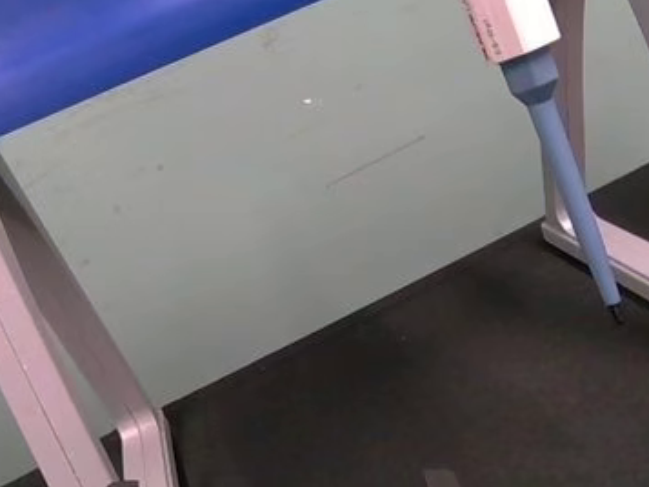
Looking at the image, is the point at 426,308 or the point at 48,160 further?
the point at 48,160

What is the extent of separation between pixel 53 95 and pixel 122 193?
410 mm

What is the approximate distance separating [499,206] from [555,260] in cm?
35.8

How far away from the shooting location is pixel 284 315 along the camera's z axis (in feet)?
2.44

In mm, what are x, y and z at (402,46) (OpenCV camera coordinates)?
(74, -189, 697)

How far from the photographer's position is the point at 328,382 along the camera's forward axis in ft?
1.29

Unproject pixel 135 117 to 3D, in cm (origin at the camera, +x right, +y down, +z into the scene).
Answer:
(-17.1, -11.4, 63.7)

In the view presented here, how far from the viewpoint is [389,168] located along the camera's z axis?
727 millimetres

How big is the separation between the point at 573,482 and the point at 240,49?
19.11 inches

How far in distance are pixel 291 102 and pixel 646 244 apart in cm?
38.4

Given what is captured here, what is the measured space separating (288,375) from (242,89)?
1.097ft

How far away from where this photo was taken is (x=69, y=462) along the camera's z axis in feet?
0.85

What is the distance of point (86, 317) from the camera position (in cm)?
33.8

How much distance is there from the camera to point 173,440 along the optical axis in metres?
0.40

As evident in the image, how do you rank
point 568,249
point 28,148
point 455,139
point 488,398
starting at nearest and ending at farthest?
1. point 488,398
2. point 568,249
3. point 28,148
4. point 455,139

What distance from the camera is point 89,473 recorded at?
0.26 metres

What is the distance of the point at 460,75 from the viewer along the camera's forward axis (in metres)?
0.72

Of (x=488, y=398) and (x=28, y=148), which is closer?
(x=488, y=398)

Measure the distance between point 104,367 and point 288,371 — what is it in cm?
10.8

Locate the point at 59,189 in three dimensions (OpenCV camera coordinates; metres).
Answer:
(-0.241, -0.049, 0.637)

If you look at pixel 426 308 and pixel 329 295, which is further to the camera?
pixel 329 295

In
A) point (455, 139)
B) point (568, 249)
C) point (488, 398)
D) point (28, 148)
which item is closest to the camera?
point (488, 398)

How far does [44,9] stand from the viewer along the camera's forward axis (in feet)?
0.83
